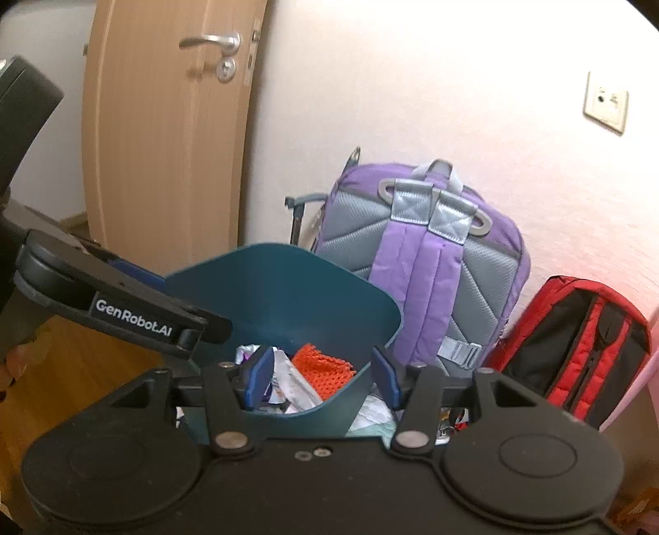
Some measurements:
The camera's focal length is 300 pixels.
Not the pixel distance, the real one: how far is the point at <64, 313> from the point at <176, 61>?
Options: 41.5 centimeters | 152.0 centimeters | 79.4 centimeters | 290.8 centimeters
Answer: 79.4 centimeters
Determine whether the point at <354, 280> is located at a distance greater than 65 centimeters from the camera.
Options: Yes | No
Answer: No
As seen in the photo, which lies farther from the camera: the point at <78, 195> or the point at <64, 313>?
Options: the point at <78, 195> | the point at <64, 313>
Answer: the point at <78, 195>
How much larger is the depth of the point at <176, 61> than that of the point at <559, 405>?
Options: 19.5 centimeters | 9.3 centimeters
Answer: 19.5 centimeters
